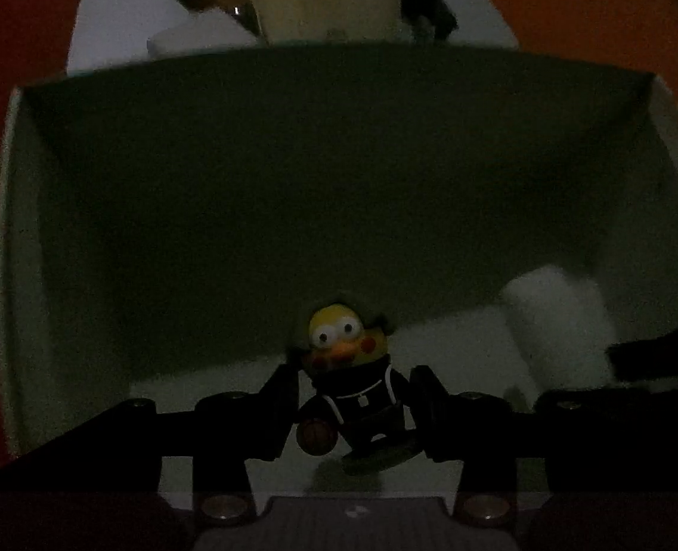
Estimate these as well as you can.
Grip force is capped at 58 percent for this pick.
Q1. Next: depth of point (502, 114) minus depth of point (74, 81). (in inches) Roughly is fine. Leave out the unit.
A1. 3

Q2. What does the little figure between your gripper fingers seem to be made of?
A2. It seems to be made of moulded plastic or vinyl.

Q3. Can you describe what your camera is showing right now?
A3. In a dim view, my dark gripper fingers are on either side of a small yellow duck-like toy with a ball, inside a pale-walled bin that also holds a white object on the right.

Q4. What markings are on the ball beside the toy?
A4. It has dark curved lines like the seams of a basketball.

Q5. What's the z-distance of the small yellow duck figurine at (349, 370) from the camera (inches)? Roughly is fine. Leave out the unit.
A5. 5

Q6. Is point (638, 167) in excess of 7 inches from the lens? Answer yes or no.
A6. yes

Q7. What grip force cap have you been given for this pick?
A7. 58 percent

Q8. I want the depth gap: how far behind point (386, 543) is point (337, 124) (inches)? Roughly is fine. Leave out the unit.
A8. 6

